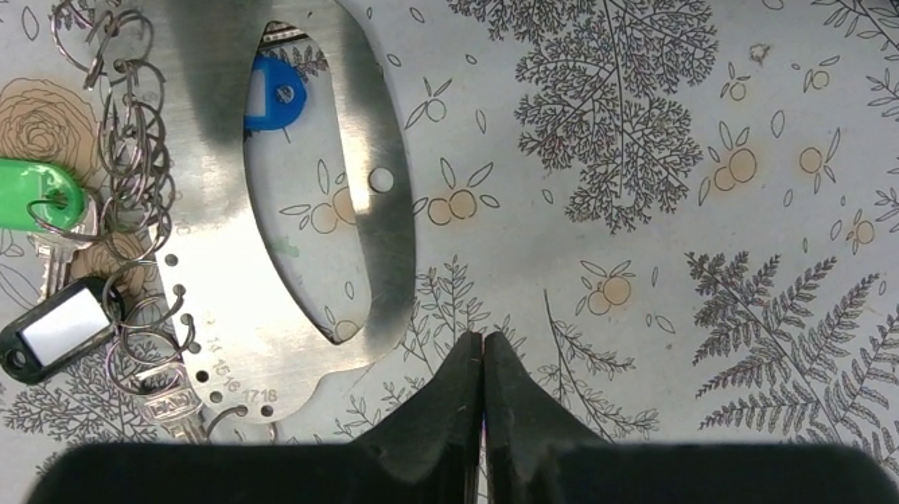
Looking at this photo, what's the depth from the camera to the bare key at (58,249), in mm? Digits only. 187
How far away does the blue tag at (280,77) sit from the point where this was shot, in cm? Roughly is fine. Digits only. 18
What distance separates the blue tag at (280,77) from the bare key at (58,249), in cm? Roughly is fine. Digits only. 9
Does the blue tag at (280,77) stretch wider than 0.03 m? nope
